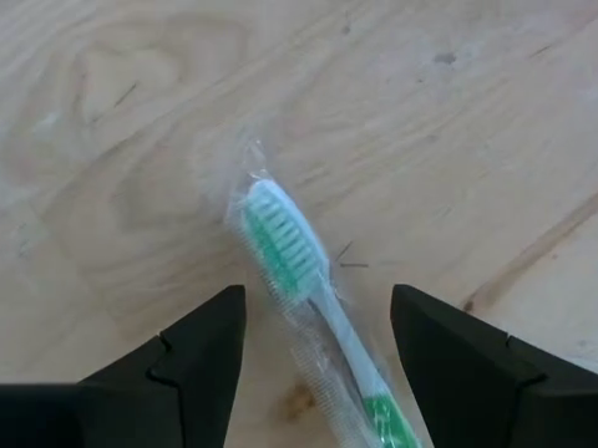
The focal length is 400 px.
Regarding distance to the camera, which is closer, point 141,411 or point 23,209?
point 141,411

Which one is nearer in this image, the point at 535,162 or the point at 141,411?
the point at 141,411

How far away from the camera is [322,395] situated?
11.2 cm

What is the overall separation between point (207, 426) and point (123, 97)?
8.5 cm

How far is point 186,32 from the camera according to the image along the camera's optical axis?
110 millimetres

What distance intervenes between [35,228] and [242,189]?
0.06 meters

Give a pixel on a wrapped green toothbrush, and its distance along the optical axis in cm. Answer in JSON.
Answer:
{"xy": [307, 299], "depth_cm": 11.2}

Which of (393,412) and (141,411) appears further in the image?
(393,412)

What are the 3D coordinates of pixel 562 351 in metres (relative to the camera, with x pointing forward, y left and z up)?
(0.124, -0.079, -0.038)

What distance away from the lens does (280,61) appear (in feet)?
0.37

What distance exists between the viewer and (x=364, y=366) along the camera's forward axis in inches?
4.50

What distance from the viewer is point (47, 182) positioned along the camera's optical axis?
0.337 feet

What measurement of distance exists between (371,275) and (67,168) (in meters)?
0.09

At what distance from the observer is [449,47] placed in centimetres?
12.2

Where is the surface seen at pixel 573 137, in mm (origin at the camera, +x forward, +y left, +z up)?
(128, -84, 27)

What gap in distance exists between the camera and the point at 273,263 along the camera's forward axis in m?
0.11

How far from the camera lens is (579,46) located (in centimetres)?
12.9

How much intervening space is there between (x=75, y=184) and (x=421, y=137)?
97 mm
